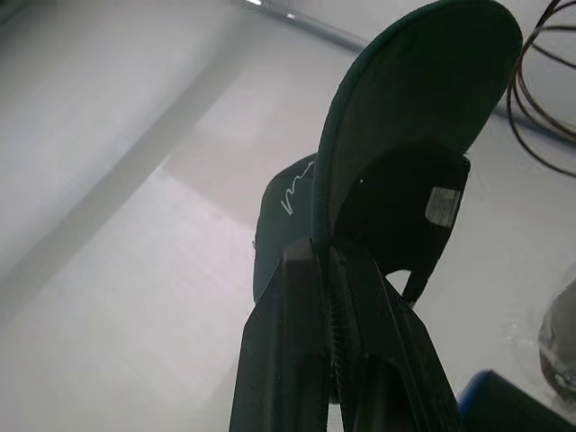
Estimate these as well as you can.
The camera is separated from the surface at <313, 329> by 63mm.
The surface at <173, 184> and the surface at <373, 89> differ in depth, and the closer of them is the surface at <373, 89>.
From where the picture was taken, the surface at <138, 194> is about 833mm away.
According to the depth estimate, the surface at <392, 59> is 99mm from the camera.
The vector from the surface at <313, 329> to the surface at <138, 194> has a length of 851mm.
